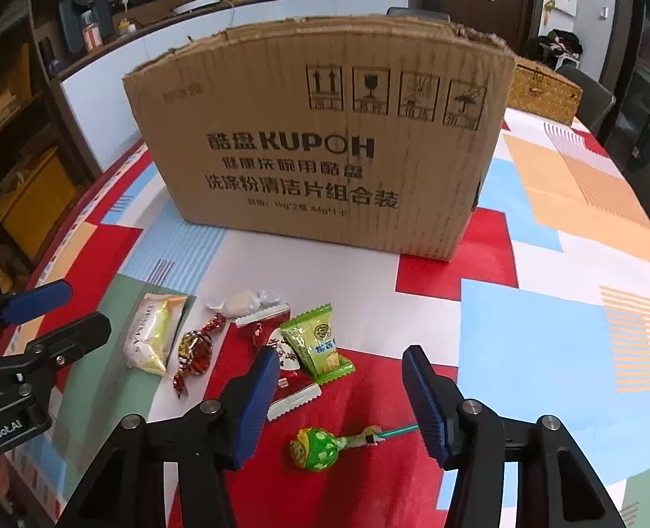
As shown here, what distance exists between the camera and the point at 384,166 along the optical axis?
14.5cm

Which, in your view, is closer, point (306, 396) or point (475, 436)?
point (475, 436)

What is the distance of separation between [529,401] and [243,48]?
0.256 meters

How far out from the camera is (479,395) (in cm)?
14.1

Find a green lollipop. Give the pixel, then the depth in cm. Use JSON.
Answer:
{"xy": [316, 449], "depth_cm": 11.6}

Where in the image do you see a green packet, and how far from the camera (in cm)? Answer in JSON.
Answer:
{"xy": [318, 345], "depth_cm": 15.2}

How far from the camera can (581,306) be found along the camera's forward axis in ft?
0.534

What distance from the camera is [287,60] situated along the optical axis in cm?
10.7

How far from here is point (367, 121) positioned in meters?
0.125

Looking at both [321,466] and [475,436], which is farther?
[321,466]

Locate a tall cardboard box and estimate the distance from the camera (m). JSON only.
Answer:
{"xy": [327, 141], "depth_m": 0.141}

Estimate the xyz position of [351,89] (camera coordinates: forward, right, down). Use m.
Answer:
(0.113, 0.011, -0.080)

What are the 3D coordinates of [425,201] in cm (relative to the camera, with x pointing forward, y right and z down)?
(15.6, 5.8, -3.7)

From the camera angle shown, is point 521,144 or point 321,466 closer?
point 321,466

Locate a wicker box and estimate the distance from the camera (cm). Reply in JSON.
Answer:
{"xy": [545, 90], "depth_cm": 33.6}

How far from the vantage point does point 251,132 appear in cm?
14.7

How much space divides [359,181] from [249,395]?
0.409ft

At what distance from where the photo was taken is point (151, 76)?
0.396ft

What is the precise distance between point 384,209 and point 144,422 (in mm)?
163

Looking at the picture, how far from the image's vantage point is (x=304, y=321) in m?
0.157

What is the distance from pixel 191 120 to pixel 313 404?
186 mm

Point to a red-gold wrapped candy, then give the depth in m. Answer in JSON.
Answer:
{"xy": [195, 352], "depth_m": 0.157}
